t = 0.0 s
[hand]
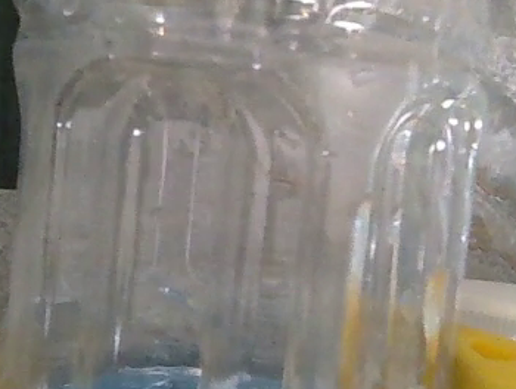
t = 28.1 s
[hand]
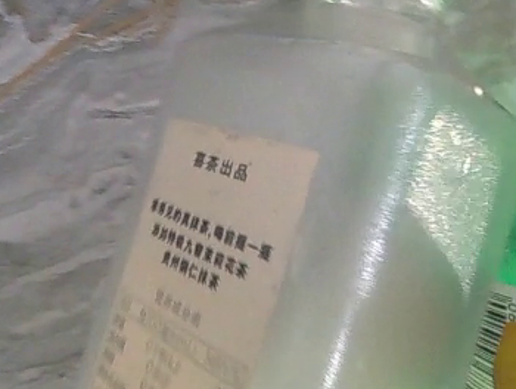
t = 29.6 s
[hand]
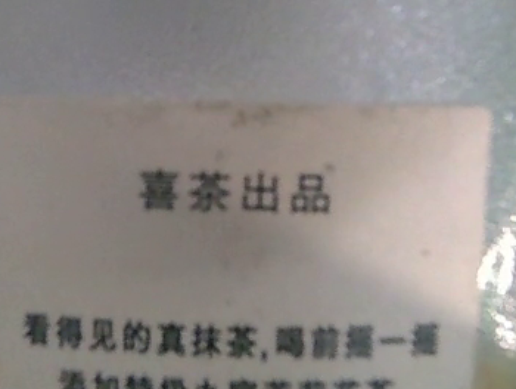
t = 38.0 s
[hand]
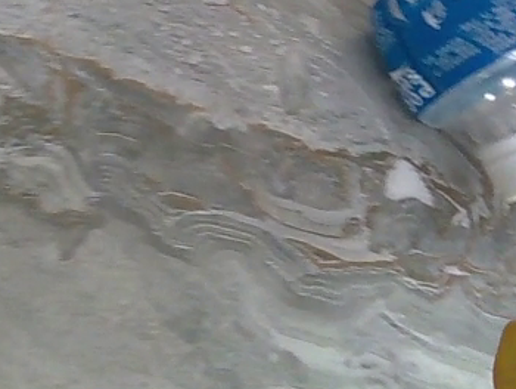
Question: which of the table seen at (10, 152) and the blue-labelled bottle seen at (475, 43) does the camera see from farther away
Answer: the blue-labelled bottle

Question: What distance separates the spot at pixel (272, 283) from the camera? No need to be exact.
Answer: approximately 20 cm

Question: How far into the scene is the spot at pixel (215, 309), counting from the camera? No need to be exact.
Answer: approximately 19 cm

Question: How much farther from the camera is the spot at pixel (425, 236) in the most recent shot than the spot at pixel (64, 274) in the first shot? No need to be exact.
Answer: 17 cm

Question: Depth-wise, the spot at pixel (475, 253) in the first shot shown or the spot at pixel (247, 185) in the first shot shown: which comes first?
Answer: the spot at pixel (247, 185) in the first shot shown

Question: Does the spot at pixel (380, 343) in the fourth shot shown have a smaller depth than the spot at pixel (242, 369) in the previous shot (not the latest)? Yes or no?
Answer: no

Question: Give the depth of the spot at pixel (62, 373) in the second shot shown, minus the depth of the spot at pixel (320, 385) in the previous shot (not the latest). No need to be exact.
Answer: 9 cm

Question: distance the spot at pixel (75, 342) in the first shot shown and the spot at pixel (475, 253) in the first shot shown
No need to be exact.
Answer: approximately 9 cm

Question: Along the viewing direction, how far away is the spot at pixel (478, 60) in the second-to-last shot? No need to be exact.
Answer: approximately 5 cm

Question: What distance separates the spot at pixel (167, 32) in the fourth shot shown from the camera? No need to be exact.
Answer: approximately 21 cm

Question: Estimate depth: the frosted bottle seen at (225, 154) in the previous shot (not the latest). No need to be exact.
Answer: approximately 5 cm

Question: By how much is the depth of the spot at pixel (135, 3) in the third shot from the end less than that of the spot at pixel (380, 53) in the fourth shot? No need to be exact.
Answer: 10 cm

